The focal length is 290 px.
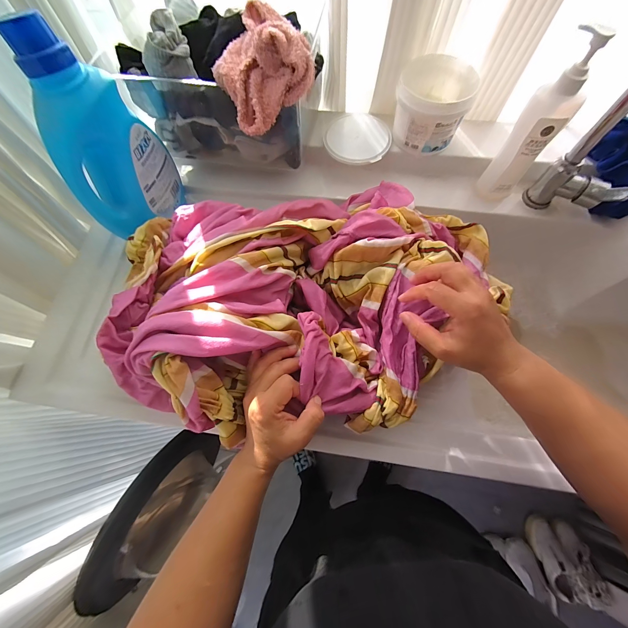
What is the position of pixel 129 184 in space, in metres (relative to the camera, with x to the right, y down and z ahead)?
(-0.282, -0.199, 0.437)

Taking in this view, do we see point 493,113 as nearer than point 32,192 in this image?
No

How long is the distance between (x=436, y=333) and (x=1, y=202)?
64.4 cm

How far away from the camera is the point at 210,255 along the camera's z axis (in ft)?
1.24

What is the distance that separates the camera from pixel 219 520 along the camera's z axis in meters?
0.28

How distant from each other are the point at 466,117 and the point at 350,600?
755 mm

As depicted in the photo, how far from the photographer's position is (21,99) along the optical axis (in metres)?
0.39

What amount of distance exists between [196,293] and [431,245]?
30.5 centimetres

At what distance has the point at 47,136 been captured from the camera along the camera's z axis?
1.151 feet

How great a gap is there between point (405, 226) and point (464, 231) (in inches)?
4.88

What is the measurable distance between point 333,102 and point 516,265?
19.67 inches

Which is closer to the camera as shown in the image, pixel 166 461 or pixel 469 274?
pixel 469 274

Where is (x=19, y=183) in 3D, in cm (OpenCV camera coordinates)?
(-42.7, -19.0, 41.3)

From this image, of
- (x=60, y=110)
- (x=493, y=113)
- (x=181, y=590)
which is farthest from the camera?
(x=493, y=113)

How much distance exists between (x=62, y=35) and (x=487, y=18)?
646 mm

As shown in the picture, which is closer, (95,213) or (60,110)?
(60,110)

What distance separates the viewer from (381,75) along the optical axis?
499 mm

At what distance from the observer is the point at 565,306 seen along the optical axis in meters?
0.57

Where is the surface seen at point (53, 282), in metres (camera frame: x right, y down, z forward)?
(-0.454, -0.055, 0.498)

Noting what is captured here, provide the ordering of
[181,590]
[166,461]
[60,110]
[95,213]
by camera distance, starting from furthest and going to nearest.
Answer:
1. [166,461]
2. [95,213]
3. [60,110]
4. [181,590]

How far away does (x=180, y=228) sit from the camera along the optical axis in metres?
0.42

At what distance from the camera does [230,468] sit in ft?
1.05

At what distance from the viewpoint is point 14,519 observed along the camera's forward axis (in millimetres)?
509
